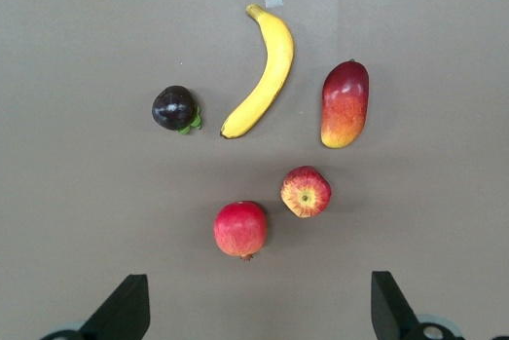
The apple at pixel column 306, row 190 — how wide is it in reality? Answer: Approx. 6.3 centimeters
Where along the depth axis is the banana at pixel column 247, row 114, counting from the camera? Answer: Approx. 52.3 centimeters
